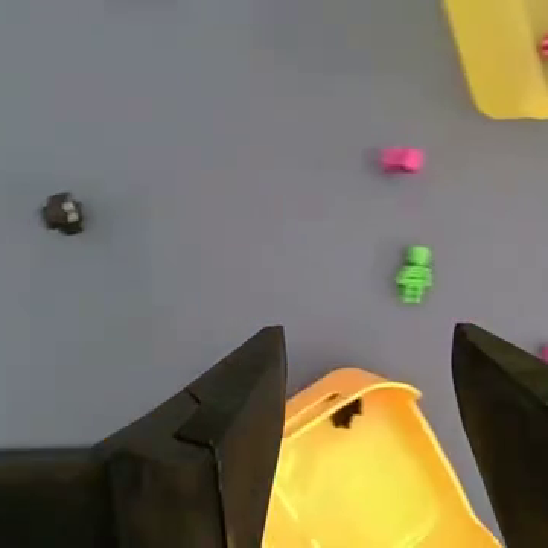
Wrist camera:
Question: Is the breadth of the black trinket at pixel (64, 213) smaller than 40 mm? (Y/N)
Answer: Y

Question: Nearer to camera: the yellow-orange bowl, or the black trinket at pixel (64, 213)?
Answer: black trinket

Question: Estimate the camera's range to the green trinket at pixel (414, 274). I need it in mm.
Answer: 295

